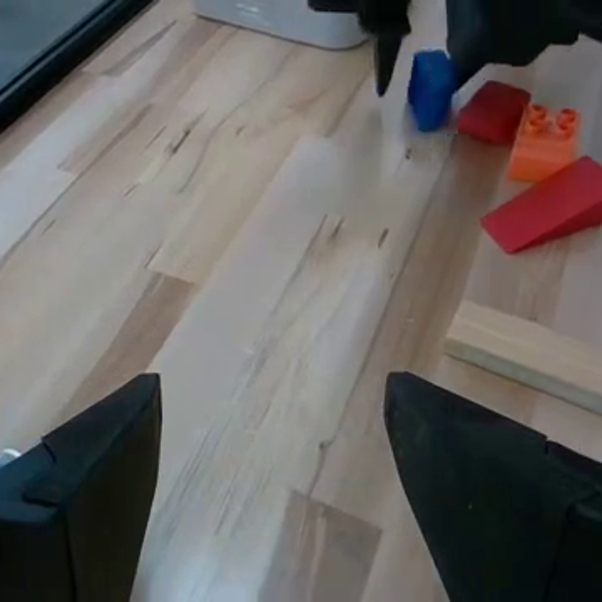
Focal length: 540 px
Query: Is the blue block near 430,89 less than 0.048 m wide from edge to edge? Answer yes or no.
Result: yes
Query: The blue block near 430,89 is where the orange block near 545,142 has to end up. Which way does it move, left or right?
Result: left
